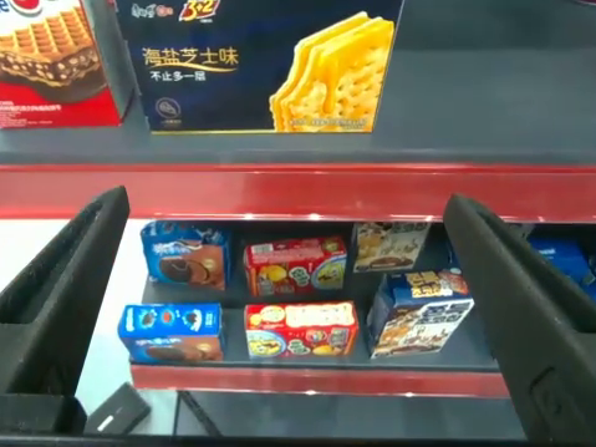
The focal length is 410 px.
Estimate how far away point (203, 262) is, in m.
0.613
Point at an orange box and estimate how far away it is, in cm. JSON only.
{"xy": [291, 329], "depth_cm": 56.0}
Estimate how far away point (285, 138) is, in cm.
28.7
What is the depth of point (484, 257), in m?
0.102
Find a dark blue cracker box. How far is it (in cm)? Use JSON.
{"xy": [169, 333], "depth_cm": 55.3}
